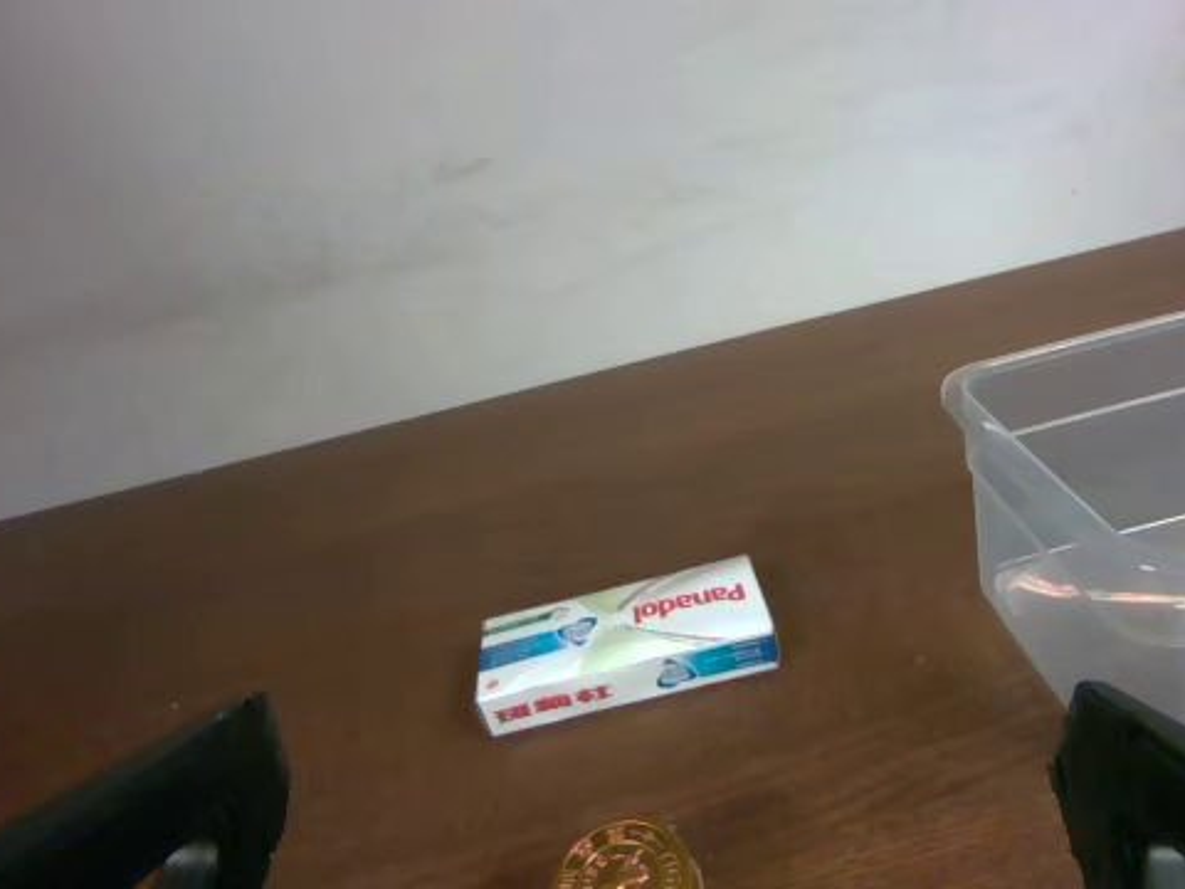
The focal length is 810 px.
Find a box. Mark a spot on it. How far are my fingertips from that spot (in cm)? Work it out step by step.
Where the fingertips would meet: pixel (671, 730), depth: about 9.5 cm
Box: pixel (657, 638), depth: about 32.6 cm
Ahead = object depth - fingertip depth = 32.6 - 9.5 = 23.1 cm
Right of the fingertips: about -0.8 cm
Down from the fingertips: about 4.4 cm
Total distance = sqrt(ahead^2 + right^2 + down^2) = sqrt(23.1^2 + (-0.8)^2 + 4.4^2) = 23.5 cm
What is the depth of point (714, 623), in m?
0.33
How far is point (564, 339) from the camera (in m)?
0.63
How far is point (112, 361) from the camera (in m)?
0.59
